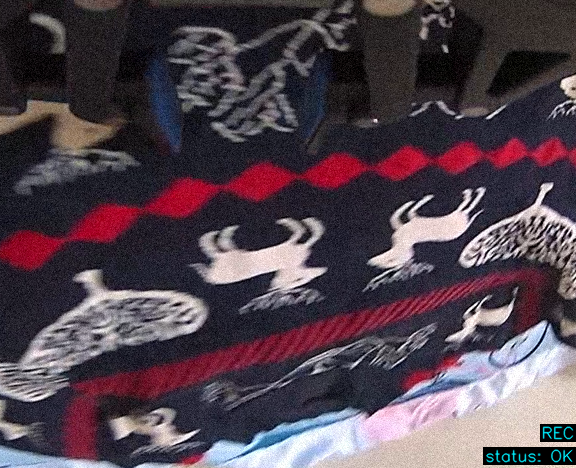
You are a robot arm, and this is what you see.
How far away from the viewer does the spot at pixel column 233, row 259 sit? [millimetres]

roughly 232 mm

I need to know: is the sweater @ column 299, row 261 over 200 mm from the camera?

yes

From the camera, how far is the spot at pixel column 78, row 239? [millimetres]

roughly 189 mm

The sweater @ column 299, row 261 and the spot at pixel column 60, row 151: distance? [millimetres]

roughly 130 mm

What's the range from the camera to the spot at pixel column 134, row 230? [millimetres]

roughly 198 mm

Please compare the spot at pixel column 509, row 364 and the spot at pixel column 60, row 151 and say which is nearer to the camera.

the spot at pixel column 60, row 151

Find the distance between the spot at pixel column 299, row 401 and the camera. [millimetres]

roughly 362 mm

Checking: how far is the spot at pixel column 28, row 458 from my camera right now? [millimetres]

roughly 304 mm

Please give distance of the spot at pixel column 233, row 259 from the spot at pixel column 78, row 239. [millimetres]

roughly 75 mm

